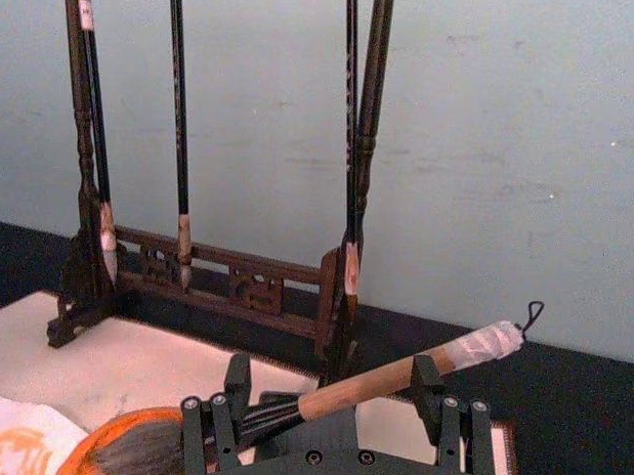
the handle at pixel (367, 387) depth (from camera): 20.2 cm
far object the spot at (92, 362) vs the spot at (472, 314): the spot at (472, 314)
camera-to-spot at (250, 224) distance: 50.9 cm
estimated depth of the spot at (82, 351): 36.5 cm
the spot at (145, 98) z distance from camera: 50.6 cm
